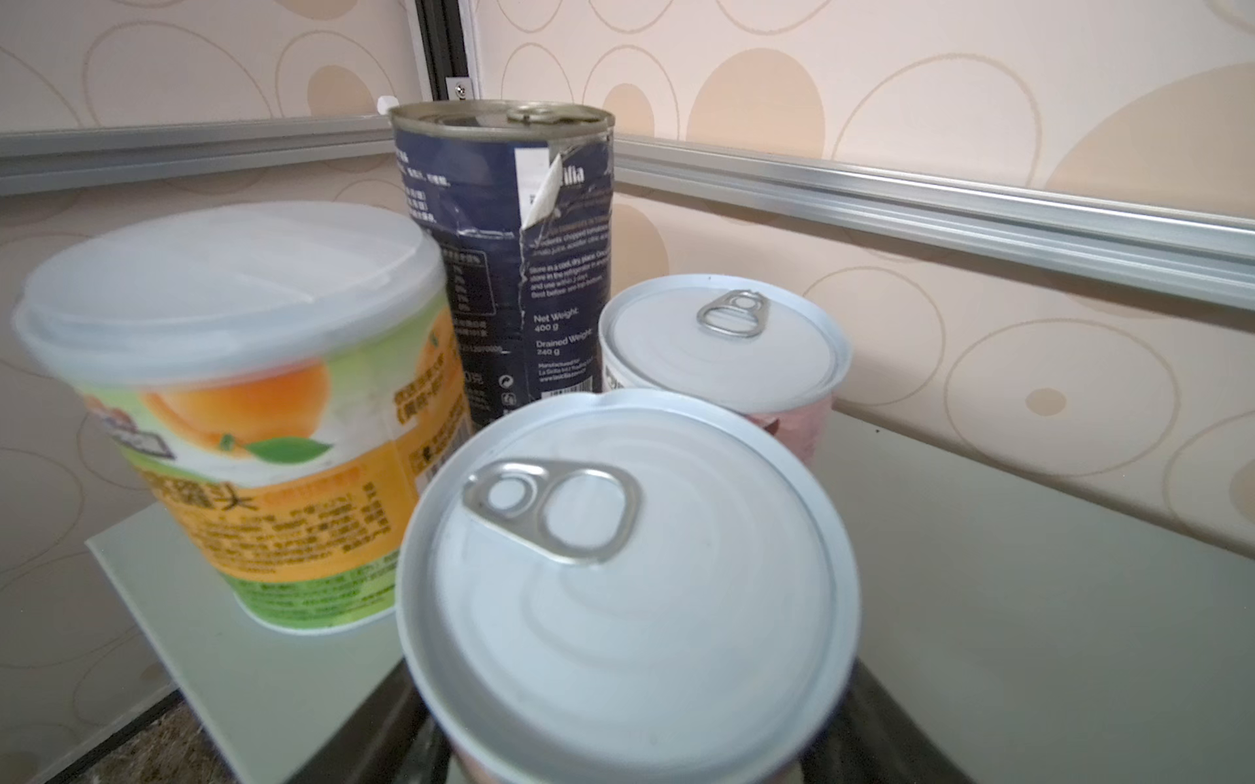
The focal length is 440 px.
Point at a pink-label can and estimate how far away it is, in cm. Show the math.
Pixel: (723, 340)
Edge pixels: (607, 305), (835, 392)
Span in the image = sqrt((835 - 607)**2 + (392 - 305)**2) = 244 px
True span ~ 7.3 cm
Distance = focal length * true span / span in the image = 440 * 7.3 / 244 = 13.2 cm
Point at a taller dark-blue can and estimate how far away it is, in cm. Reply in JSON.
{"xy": [503, 271], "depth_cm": 14.2}
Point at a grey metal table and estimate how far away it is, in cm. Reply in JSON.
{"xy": [1019, 576], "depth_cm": 14.0}
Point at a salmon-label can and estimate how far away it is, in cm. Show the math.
Pixel: (625, 576)
Edge pixels: (396, 586), (858, 586)
Span in the image = 858 - 396 = 462 px
True span ~ 7.0 cm
Distance = focal length * true span / span in the image = 440 * 7.0 / 462 = 6.7 cm
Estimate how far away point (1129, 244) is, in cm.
20.3
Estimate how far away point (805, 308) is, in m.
0.150
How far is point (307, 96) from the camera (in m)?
0.381
